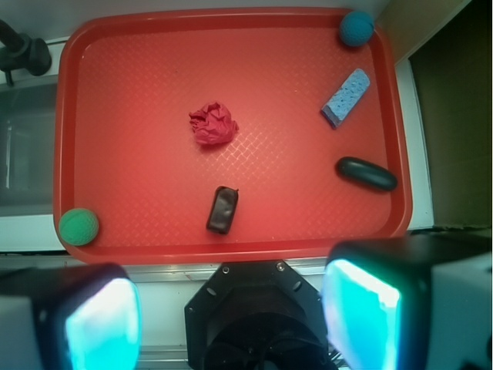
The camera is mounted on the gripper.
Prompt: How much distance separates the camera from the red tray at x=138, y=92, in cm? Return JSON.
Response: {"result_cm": 30.3}

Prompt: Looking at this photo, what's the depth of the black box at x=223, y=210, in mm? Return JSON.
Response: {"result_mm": 250}

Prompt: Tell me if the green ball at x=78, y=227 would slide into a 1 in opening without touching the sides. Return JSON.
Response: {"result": false}

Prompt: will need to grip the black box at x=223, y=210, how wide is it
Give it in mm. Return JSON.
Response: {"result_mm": 23}

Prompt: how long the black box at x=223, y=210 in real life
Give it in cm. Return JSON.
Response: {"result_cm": 4.5}

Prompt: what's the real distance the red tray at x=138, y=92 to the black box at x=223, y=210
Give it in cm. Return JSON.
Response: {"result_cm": 18.2}

